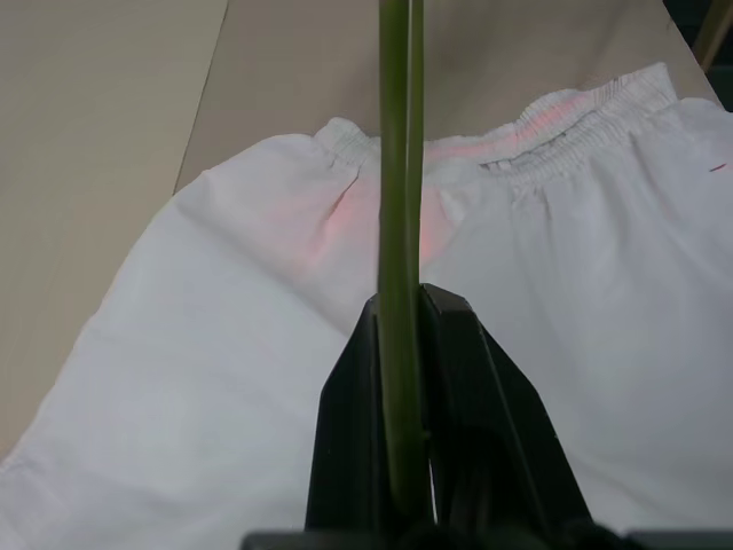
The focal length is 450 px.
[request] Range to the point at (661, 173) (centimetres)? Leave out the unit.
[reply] 24.1
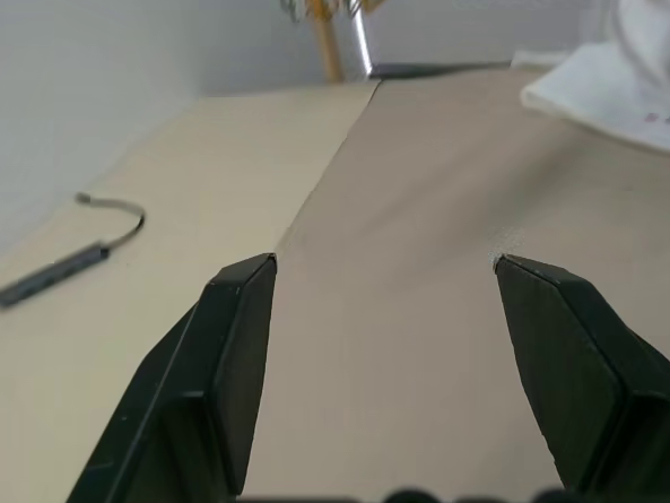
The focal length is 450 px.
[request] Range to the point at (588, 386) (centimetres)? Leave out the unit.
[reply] 6.7
